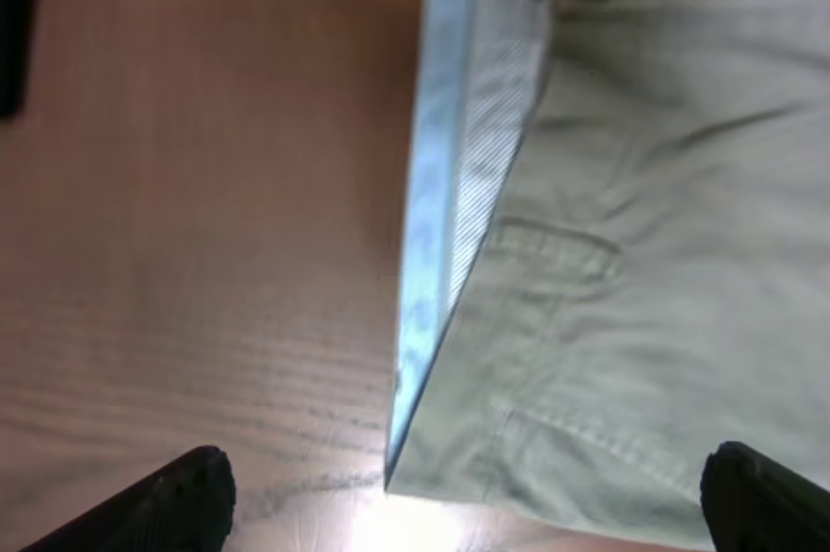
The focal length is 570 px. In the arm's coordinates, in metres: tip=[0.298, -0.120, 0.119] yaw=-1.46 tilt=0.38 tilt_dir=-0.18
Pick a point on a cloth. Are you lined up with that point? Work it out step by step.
Cloth: pixel (749, 280)
Where the gripper would land: (430, 332)
Offset right in the image ≈ 0.119 m
Offset up in the image ≈ 0.021 m
Image right, in the arm's axes = (cos(yaw), sin(yaw)) = (cos(-1.46), sin(-1.46)) = (0.111, -0.994)
Image up, in the arm's axes = (-sin(yaw), cos(yaw)) = (0.994, 0.111)
Move = offset right · image right + offset up · image up = 0.119 · (0.111, -0.994) + 0.021 · (0.994, 0.111) = (0.034, -0.116) m
Goal = tip + move = (0.298, -0.120) + (0.034, -0.116) = (0.332, -0.236) m
Distance to move = √(0.034² + (-0.116)²) = 0.121 m
Lined up (within 0.02 m)? 0.121 ≥ 0.02, so no
